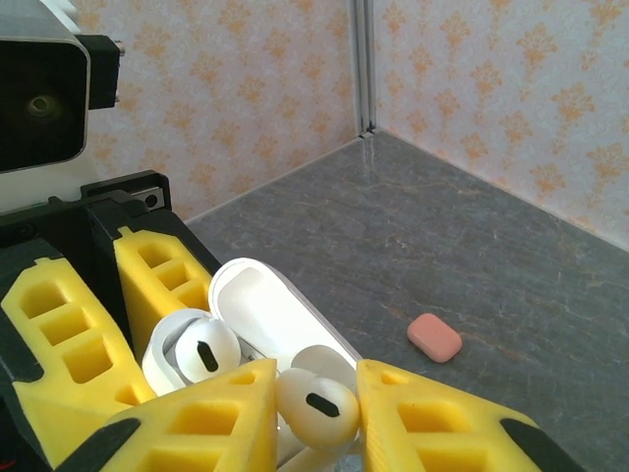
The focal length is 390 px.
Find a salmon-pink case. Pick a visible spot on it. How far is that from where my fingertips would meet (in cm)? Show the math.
Where the fingertips would meet: at (320, 377), depth ≈ 9.3 cm
Salmon-pink case: at (434, 337), depth ≈ 44.5 cm
Forward = object depth − fingertip depth = 44.5 − 9.3 = 35.2 cm
Right of the fingertips ≈ 13.5 cm
Down from the fingertips ≈ 8.7 cm
Straight-line distance = √(forward² + right² + down²) = √(35.2² + 13.5² + 8.7²) = 38.7 cm
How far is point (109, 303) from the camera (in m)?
0.152
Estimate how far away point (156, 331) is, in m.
0.099
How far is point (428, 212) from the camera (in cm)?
63.7
